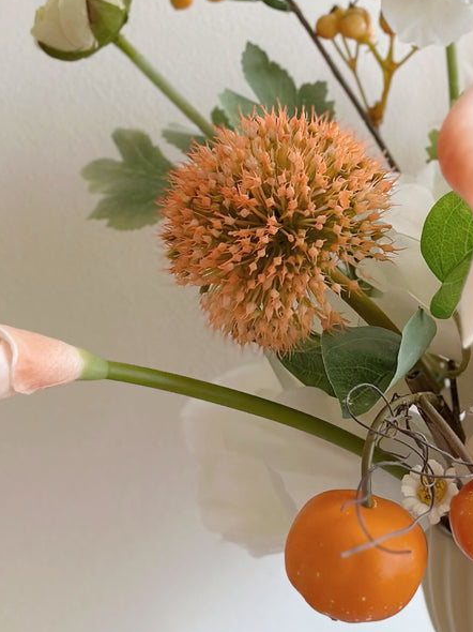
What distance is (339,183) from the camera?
54 cm

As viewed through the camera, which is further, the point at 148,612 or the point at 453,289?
the point at 148,612

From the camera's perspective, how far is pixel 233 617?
0.84 metres

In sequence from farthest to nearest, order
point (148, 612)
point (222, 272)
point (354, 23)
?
point (148, 612) → point (354, 23) → point (222, 272)

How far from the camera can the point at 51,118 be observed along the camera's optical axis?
76 centimetres

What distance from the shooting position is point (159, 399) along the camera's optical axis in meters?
0.81

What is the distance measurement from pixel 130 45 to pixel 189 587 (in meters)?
0.33

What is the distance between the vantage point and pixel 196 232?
55cm

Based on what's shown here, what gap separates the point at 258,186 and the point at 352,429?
0.47 ft

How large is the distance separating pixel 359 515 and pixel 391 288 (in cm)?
12

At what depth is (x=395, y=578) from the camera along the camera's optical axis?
0.51 m

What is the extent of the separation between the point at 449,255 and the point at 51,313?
0.95ft

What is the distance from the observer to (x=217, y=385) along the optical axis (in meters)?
0.60

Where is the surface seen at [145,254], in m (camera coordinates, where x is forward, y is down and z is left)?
(0.79, -0.03, 0.05)

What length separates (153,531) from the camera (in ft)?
2.69

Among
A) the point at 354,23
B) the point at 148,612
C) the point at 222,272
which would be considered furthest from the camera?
the point at 148,612

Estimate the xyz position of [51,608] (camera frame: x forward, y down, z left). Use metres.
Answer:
(0.81, 0.17, 0.10)

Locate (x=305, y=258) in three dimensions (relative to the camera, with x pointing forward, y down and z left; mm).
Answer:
(534, -21, -26)

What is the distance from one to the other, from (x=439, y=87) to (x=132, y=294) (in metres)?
0.21

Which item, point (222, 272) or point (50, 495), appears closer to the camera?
point (222, 272)

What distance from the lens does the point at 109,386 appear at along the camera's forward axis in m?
0.80

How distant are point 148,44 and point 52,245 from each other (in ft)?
0.39

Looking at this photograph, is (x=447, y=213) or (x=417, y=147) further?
(x=417, y=147)
